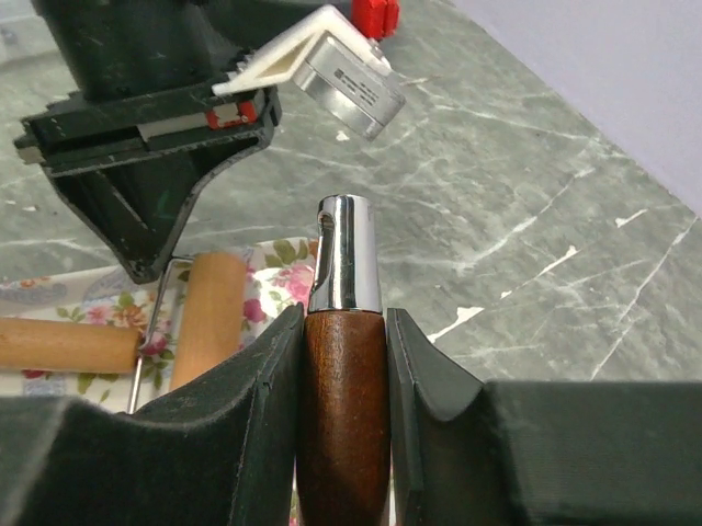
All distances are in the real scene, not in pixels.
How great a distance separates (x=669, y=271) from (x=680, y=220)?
7.4 cm

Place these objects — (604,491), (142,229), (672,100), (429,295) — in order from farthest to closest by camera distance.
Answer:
(672,100), (429,295), (142,229), (604,491)

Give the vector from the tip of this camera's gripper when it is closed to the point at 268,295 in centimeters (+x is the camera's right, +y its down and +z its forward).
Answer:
(-5.0, 0.2, 14.1)

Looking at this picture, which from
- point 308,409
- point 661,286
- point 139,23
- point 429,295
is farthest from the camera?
point 661,286

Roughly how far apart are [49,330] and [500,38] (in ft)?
1.76

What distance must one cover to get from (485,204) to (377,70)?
0.717ft

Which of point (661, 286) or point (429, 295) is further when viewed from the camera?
point (661, 286)

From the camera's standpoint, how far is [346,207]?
0.466 ft

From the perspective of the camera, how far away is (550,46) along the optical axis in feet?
1.65

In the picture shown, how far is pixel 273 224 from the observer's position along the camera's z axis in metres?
0.33

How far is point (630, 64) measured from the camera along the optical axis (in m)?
0.44

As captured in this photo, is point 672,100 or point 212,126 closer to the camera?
point 212,126

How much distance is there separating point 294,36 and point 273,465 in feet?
0.50

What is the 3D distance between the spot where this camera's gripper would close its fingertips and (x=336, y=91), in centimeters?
9.4

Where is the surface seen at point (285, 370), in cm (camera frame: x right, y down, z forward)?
(-1.5, 2.4, 10.8)

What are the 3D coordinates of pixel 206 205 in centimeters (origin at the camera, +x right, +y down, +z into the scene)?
(-9.7, -3.9, 32.3)

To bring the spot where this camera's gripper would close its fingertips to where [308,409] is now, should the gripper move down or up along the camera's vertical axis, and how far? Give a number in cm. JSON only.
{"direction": "down", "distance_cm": 1.9}

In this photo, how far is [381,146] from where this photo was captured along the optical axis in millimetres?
395

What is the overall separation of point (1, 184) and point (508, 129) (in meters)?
0.40

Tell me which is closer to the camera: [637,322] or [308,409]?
[308,409]

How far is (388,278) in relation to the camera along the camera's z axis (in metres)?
0.32

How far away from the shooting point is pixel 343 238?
0.14m

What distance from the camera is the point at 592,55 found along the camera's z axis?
47.0cm

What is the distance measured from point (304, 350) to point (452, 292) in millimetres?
212

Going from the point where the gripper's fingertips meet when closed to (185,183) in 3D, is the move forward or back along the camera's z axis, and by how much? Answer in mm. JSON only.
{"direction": "forward", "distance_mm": 74}

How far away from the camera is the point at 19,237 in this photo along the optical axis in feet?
0.92

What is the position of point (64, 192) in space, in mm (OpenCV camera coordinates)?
(-129, -32, 217)
